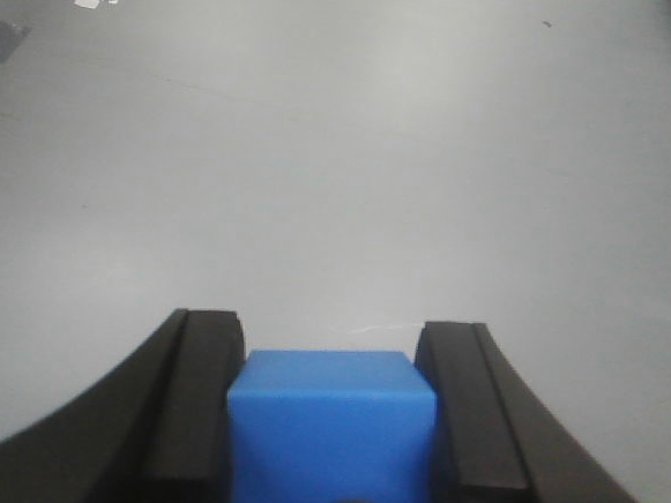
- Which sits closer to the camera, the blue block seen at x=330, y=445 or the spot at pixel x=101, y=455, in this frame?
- The spot at pixel x=101, y=455 is nearer.
